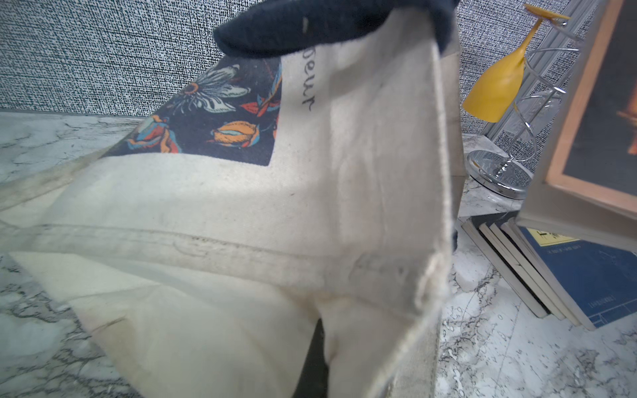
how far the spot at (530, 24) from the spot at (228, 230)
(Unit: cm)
78.8 cm
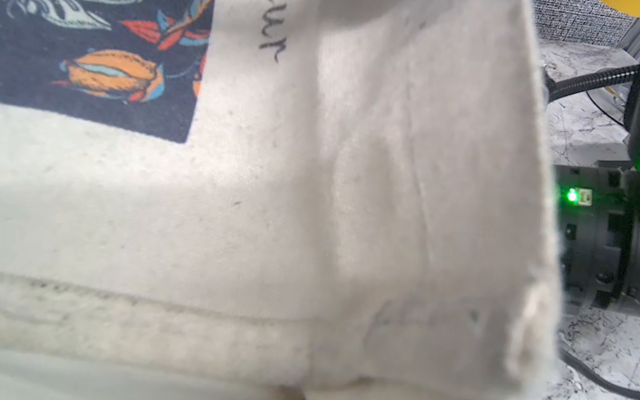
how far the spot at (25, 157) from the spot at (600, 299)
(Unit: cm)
19.7 cm
